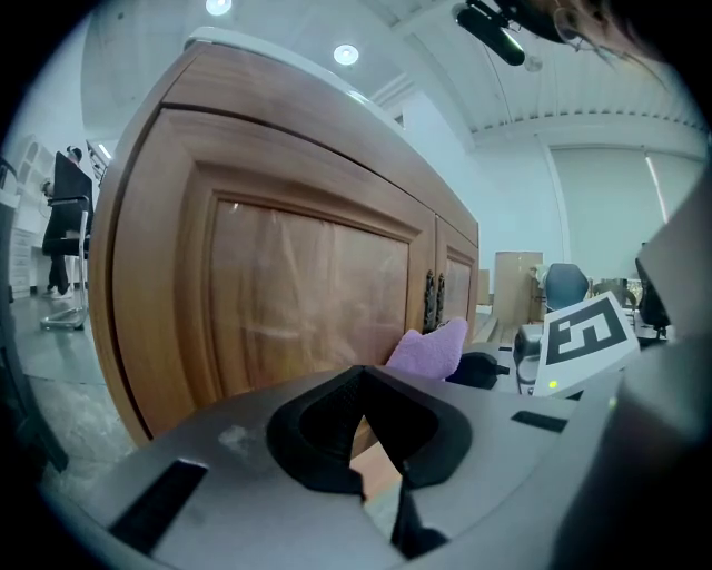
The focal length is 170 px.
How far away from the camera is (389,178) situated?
0.466ft

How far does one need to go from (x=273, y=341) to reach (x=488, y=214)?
8.740ft

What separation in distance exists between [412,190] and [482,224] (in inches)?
97.01

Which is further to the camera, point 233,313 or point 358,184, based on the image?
point 358,184

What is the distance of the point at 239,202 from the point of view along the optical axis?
0.245 ft

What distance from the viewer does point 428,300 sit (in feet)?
0.627

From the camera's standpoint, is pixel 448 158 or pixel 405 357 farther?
pixel 448 158

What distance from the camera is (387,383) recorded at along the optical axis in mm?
83

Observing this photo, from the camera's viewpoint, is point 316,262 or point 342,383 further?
point 316,262

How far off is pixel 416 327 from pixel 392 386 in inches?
4.68

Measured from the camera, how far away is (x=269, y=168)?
0.078 metres

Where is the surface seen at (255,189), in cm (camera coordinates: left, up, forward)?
(5.8, 5.3, 7.7)

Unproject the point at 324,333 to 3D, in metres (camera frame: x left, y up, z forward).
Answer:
(0.025, -0.035, 0.117)

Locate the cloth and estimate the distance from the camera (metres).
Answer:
(431, 350), 0.135 metres

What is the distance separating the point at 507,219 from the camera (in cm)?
164.2

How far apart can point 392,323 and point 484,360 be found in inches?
3.90

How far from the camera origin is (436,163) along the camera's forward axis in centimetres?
228.1

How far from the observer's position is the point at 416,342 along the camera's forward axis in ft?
0.468
